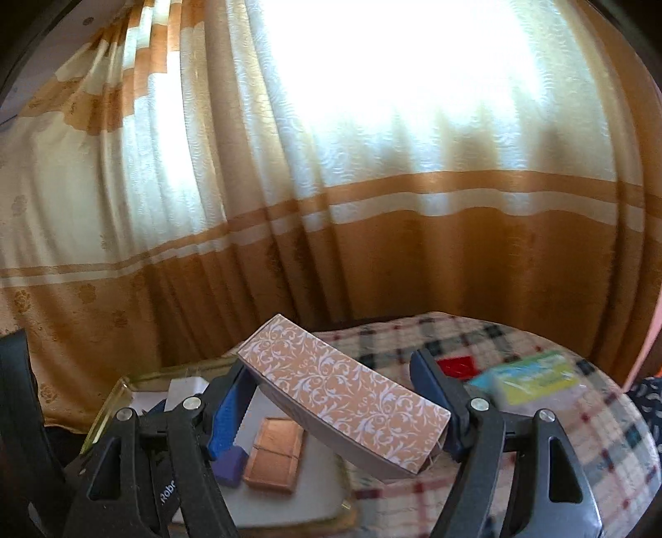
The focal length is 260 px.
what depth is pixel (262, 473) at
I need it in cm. ~15.5 cm
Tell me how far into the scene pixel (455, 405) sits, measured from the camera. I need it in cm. ~7.0 cm
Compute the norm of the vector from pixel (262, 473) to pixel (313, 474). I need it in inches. ~1.6 in
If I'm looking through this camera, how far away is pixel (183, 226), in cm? ~70.2 cm
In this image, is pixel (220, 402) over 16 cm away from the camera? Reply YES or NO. NO
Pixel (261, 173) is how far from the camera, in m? ~0.477 m
